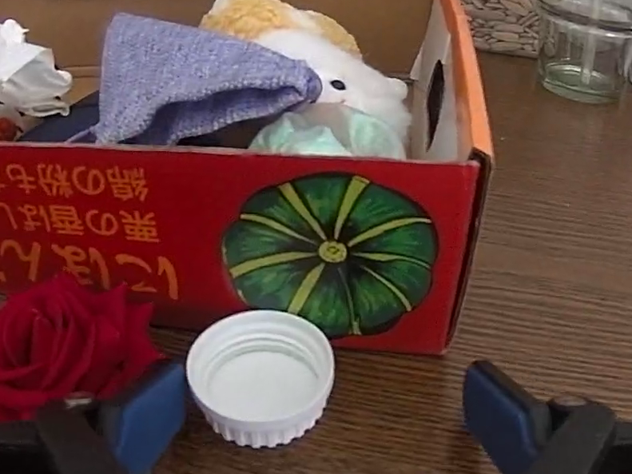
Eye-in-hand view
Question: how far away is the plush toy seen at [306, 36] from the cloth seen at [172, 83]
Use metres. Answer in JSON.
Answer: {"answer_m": 0.08}

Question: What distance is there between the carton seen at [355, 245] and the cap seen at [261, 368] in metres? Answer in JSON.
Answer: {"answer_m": 0.04}

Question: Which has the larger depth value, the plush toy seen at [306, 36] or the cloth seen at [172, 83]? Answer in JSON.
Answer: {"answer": "plush toy"}

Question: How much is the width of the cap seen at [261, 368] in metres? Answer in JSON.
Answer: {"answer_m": 0.04}

